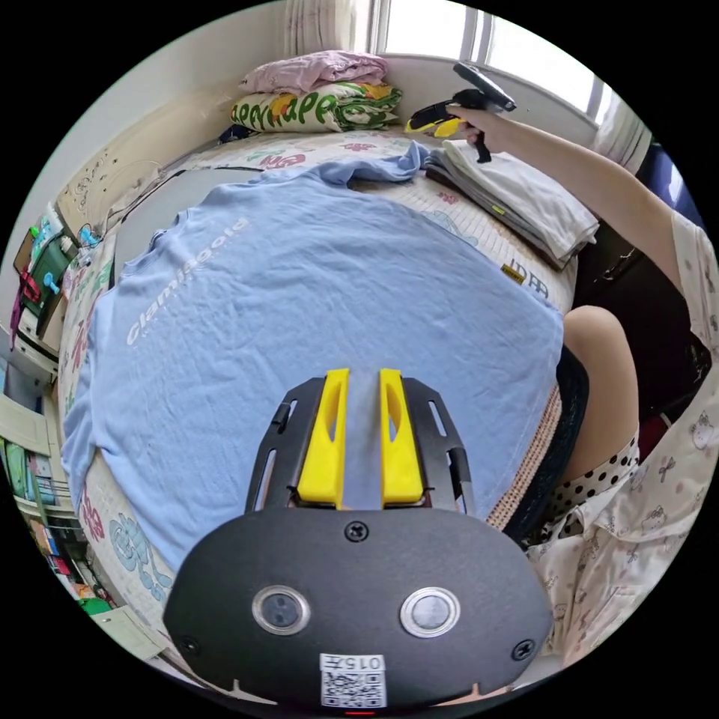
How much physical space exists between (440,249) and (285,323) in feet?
1.270

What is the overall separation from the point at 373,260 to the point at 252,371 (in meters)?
0.320

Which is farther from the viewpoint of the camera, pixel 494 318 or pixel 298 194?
pixel 298 194

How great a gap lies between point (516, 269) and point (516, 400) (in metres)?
0.405

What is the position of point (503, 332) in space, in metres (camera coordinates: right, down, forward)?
(0.284, -0.067, 0.359)

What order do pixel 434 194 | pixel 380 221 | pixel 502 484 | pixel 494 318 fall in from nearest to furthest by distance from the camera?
pixel 502 484
pixel 494 318
pixel 380 221
pixel 434 194

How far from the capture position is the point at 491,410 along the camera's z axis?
1.001 ft

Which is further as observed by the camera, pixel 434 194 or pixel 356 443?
pixel 434 194

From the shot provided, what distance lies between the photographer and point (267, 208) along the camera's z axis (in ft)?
1.484

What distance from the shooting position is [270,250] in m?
0.394

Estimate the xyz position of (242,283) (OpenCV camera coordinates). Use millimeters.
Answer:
(-241, -167, 366)

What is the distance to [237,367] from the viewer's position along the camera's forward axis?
1.027ft

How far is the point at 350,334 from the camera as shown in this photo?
0.340 metres

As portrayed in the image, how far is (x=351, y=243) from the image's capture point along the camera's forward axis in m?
0.422

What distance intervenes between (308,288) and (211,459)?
33.9 centimetres

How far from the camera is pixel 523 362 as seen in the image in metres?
0.338

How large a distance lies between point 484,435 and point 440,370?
129 mm

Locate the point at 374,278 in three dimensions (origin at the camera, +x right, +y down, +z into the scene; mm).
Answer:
(27, -169, 387)

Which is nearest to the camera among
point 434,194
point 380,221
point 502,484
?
point 502,484

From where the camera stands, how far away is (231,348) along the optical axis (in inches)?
12.72

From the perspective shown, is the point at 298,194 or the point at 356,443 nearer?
the point at 356,443

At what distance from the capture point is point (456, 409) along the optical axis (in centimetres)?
30.5

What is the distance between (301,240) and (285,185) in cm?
29.8
